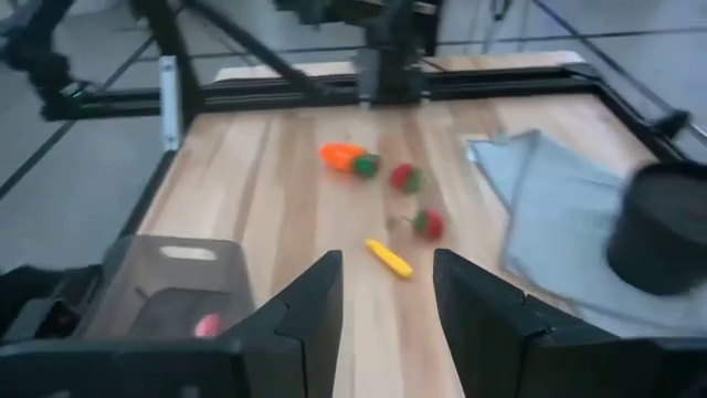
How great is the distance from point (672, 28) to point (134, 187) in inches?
158.55

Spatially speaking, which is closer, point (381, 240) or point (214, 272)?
point (214, 272)

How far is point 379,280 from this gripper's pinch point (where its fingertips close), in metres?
0.29

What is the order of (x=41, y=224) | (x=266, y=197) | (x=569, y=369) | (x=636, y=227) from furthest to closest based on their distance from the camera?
(x=41, y=224) > (x=266, y=197) > (x=636, y=227) > (x=569, y=369)

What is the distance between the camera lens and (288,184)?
0.51 meters

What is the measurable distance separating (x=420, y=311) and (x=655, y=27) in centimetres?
387.4

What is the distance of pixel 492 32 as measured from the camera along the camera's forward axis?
143.0cm

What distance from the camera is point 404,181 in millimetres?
476

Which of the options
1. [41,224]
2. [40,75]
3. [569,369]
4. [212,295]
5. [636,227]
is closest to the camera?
[569,369]

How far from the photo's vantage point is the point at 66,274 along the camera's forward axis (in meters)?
0.37

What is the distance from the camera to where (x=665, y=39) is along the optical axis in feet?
9.22

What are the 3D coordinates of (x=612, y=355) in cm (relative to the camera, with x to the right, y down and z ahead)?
(3.0, 1.8, 4.1)

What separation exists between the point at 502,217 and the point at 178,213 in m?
0.42

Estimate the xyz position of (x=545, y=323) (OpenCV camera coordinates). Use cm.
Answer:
(3.3, 2.1, 6.2)

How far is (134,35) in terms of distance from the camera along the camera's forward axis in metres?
3.18

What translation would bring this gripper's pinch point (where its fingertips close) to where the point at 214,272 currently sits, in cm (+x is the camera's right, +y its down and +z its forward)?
(-15.4, 5.5, 25.9)

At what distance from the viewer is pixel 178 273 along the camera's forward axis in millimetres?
376

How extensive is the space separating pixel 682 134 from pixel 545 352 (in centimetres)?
65.9

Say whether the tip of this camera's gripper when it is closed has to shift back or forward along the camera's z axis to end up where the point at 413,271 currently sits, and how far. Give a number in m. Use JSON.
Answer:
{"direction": "forward", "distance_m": 0.290}

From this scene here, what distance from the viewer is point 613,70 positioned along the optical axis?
8.391ft

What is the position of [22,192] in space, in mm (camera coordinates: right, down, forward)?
(-1691, -40, 1814)

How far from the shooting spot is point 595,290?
36.9 cm

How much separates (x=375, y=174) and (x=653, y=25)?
375.9 centimetres

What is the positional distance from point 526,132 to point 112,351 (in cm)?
60.4

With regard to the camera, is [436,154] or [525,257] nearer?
[525,257]

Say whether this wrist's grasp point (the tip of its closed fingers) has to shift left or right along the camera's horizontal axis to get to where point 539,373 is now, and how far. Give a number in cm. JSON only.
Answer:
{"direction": "right", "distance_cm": 1.8}

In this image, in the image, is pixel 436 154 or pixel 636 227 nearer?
pixel 636 227
